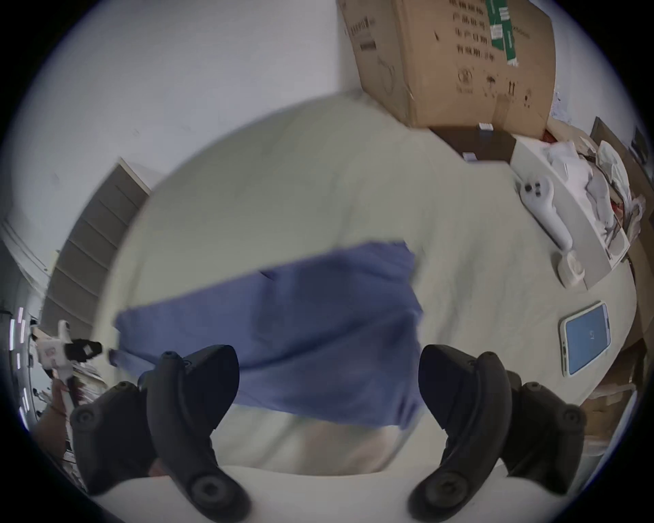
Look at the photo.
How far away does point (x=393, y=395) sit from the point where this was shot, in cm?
15.2 cm
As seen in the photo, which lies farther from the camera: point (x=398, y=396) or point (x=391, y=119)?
Point (x=391, y=119)
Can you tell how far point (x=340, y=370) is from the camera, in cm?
17.5 cm
